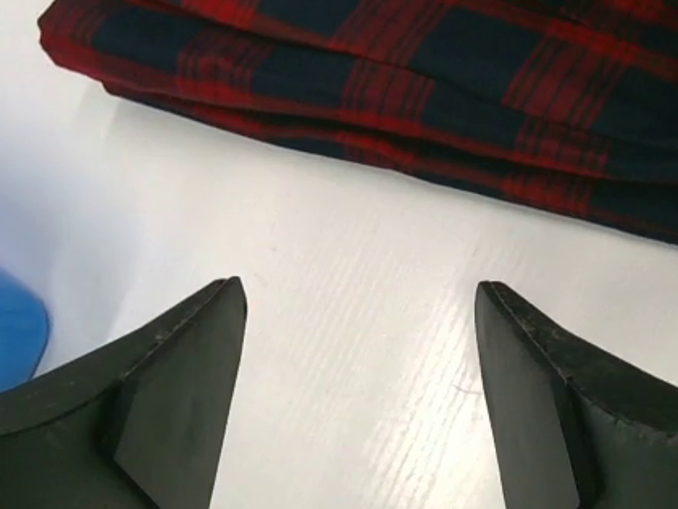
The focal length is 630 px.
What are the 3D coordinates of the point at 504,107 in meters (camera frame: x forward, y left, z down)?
(0.270, -0.072, -0.064)

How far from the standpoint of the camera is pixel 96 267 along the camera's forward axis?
1.241 feet

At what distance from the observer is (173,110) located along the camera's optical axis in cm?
34.1

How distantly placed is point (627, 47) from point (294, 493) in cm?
26.2

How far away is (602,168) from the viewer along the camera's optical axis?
0.255 metres

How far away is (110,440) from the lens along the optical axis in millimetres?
81

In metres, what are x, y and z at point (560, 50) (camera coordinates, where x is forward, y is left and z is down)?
(0.267, -0.098, -0.089)

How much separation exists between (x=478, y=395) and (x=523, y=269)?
0.202 ft

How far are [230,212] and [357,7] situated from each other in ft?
0.418

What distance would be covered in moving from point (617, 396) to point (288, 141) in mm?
259

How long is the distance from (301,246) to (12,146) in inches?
8.45

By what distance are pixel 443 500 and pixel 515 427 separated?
21.0 centimetres

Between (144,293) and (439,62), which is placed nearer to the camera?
(439,62)

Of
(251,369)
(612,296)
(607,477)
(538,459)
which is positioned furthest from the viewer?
(251,369)

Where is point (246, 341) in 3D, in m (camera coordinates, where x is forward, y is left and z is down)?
(0.338, 0.048, 0.045)

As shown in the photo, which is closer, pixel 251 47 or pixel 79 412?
pixel 79 412

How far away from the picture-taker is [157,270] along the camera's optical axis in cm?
36.2

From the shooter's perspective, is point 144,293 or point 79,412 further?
point 144,293

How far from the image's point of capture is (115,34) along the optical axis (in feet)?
1.029

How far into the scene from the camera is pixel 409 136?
291 mm

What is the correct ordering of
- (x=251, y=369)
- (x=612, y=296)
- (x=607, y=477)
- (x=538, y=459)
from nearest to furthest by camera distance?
(x=607, y=477), (x=538, y=459), (x=612, y=296), (x=251, y=369)

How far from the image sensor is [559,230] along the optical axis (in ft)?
0.921

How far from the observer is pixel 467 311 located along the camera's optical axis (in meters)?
0.295
